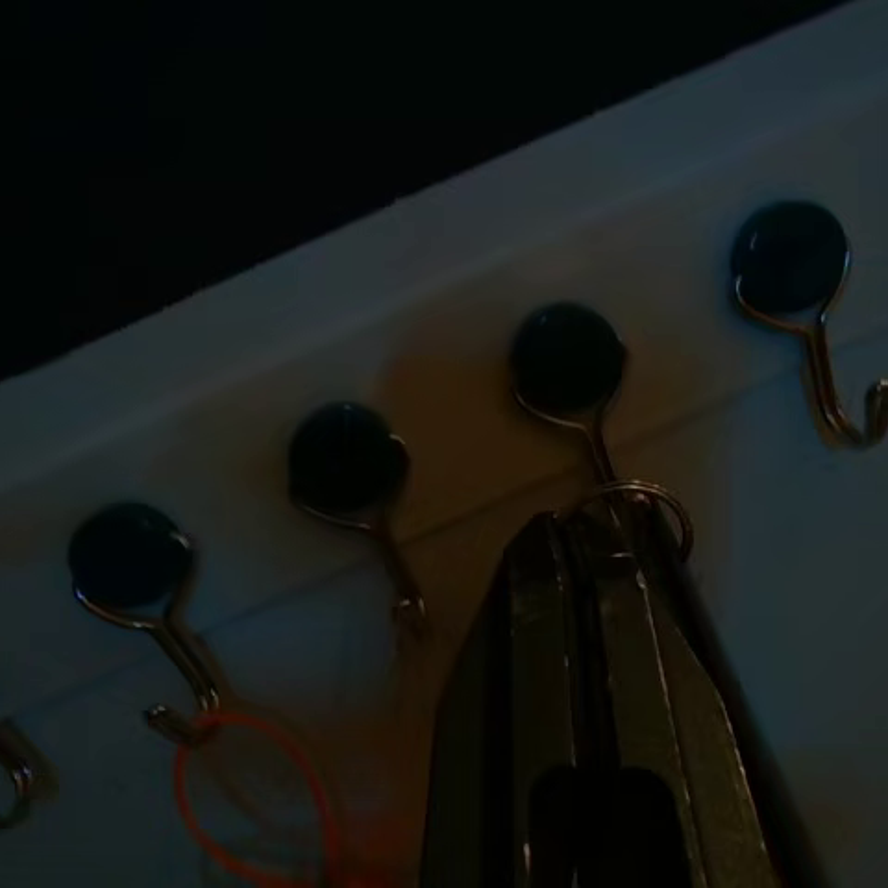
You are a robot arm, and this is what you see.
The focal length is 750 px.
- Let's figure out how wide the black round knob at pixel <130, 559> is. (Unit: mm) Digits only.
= 17
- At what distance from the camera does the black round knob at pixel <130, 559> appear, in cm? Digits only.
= 11.4
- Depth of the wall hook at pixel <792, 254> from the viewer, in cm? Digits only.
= 11.8
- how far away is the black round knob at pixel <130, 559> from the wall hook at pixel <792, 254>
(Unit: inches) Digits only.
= 4.5
